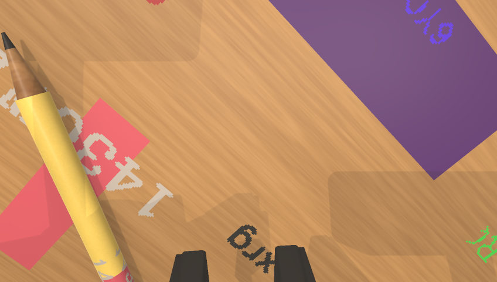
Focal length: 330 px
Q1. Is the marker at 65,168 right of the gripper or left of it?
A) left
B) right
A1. A) left

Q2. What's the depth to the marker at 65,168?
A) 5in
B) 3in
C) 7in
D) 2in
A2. A) 5in

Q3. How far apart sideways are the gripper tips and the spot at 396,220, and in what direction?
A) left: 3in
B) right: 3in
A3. B) right: 3in

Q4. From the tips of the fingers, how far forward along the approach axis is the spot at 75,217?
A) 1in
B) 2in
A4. A) 1in

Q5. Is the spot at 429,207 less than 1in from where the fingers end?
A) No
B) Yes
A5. A) No

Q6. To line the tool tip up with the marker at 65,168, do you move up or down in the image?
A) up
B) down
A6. A) up

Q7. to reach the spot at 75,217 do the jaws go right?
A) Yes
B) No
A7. B) No

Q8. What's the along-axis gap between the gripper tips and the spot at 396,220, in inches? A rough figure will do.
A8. 1in

